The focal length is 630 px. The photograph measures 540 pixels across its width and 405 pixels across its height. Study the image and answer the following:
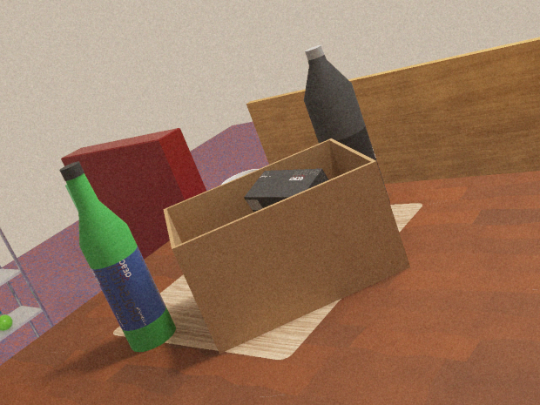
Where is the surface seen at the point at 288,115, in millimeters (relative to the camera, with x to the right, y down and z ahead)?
(47, -217, 1566)

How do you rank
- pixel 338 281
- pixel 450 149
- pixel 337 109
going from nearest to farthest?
1. pixel 338 281
2. pixel 337 109
3. pixel 450 149

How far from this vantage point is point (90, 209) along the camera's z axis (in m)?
0.909

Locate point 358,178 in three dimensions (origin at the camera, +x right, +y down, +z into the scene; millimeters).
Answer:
(121, -32, 857)

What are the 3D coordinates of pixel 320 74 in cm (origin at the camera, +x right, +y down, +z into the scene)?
(8.4, -21.6, 105.6)

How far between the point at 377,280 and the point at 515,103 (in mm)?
544

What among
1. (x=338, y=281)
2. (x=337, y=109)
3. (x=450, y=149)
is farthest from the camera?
(x=450, y=149)

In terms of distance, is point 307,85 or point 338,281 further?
point 307,85

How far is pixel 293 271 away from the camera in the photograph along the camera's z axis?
87.0cm

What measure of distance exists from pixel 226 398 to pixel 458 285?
1.089ft

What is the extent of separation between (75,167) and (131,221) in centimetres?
162.7

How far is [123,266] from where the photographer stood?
92.1 centimetres

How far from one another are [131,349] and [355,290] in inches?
14.39

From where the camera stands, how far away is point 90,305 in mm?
1220

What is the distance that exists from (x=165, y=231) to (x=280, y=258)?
1575 mm

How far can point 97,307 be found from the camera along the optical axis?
3.928 feet

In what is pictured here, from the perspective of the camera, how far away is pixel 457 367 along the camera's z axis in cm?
67.4

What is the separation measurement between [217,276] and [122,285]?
167 mm

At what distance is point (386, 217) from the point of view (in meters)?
0.880

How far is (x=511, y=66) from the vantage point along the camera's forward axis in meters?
1.188

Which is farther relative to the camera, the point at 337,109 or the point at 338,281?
the point at 337,109

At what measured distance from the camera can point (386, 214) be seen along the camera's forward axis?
2.885 ft
